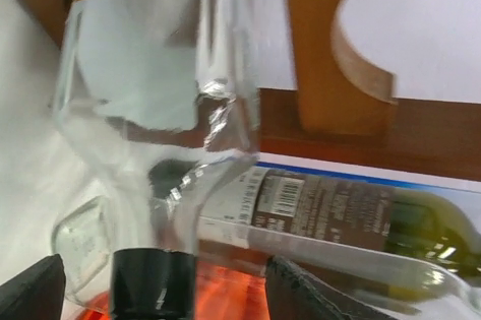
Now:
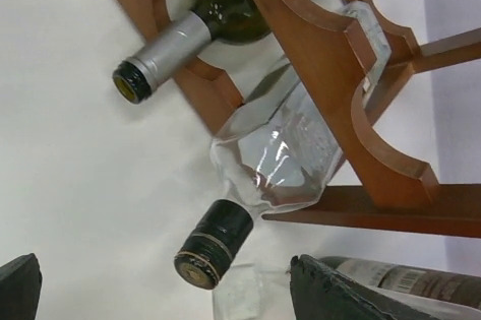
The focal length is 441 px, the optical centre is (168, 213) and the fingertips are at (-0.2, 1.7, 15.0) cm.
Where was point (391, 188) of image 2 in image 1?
[340, 108]
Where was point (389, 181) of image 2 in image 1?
[344, 100]
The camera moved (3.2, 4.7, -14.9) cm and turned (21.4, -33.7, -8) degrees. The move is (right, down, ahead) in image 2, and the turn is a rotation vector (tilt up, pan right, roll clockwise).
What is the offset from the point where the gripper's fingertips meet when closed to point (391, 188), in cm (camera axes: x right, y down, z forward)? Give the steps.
Match in image 1: (340, 108)
Lens distortion: small
With the camera's turn undone = (340, 108) rotated by (-21.4, 33.7, 8) degrees = (803, 335)
Disparity in x = 803 - 391 = 412 px
Pixels from centre = 803 - 168 = 635 px
Depth = (focal length * move right - pixels from centre * move ahead) / disparity = (441 * 3.2 - 635 * (-14.9)) / 412 = (1411.2 - (-9461.5)) / 412 = 10872.7 / 412 = 26.4 cm
Right of the camera = (x - centre x) * depth / focal length = (391 - 168) * 26.4 / 441 = 13.3 cm
Down from the camera = (y - centre y) * depth / focal length = (188 - 213) * 26.4 / 441 = -1.5 cm
From the fingertips = (right, down, depth) - fingertips = (13.3, -1.5, 26.4) - (-0.2, 1.7, 15.0) = (13.5, -3.2, 11.4) cm
Between the fingers? no
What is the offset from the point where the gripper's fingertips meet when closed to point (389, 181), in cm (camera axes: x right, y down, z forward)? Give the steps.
Match in image 1: (344, 100)
Lens distortion: small
With the camera's turn undone = (344, 100) rotated by (-21.4, 33.7, 8) degrees = (811, 323)
Disparity in x = 811 - 389 = 422 px
Pixels from centre = 811 - 168 = 643 px
Depth = (focal length * move right - pixels from centre * move ahead) / disparity = (441 * 3.2 - 643 * (-14.9)) / 422 = (1411.2 - (-9580.7)) / 422 = 10991.9 / 422 = 26.0 cm
Right of the camera = (x - centre x) * depth / focal length = (389 - 168) * 26.0 / 441 = 13.0 cm
Down from the camera = (y - centre y) * depth / focal length = (181 - 213) * 26.0 / 441 = -1.9 cm
From the fingertips = (right, down, depth) - fingertips = (13.0, -1.9, 26.0) - (-0.2, 1.7, 15.0) = (13.2, -3.6, 11.0) cm
Between the fingers? no
